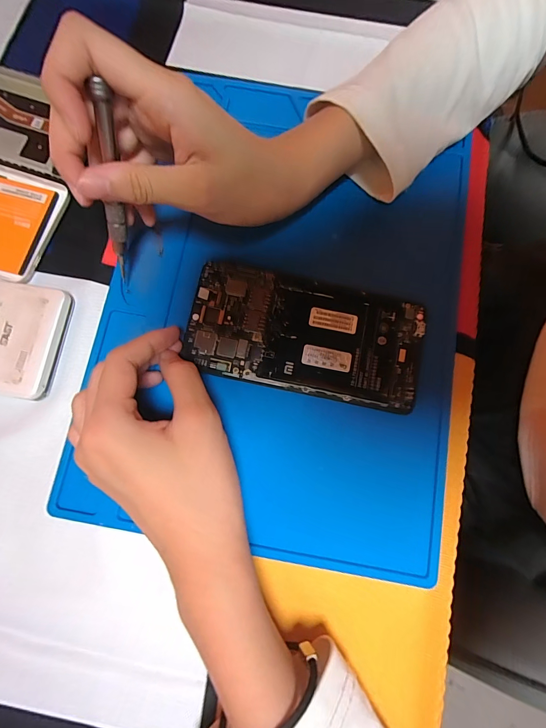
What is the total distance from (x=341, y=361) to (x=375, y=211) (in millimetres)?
111

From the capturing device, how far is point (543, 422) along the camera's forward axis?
0.300 meters

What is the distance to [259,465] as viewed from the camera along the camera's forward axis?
0.680 ft

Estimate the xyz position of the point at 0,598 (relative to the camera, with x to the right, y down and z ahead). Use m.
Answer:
(-0.155, 0.133, 0.193)

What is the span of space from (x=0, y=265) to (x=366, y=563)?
0.300 m

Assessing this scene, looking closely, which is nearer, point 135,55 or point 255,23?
point 135,55

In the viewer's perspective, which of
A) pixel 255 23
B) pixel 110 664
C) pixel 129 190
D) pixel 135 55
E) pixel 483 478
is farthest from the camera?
pixel 483 478

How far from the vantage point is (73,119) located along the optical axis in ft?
0.471

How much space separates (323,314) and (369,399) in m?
0.061

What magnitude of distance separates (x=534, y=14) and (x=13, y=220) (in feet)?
1.201

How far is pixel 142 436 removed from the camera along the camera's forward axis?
0.504 ft

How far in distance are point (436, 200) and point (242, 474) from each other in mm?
223

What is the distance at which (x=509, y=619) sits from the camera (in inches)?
13.46

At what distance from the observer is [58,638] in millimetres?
190

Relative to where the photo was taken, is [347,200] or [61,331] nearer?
[61,331]

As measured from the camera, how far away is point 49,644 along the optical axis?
189 mm

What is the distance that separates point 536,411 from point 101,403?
1.143 ft

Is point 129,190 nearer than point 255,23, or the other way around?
point 129,190

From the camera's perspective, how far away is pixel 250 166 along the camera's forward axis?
0.575 feet

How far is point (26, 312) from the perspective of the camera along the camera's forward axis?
211mm

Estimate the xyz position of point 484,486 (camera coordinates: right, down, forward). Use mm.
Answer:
(220, 127, 353)

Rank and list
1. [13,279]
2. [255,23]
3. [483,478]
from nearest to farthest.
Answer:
[13,279] → [255,23] → [483,478]

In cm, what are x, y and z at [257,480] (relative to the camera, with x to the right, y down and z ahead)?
(-0.9, 7.0, 20.5)
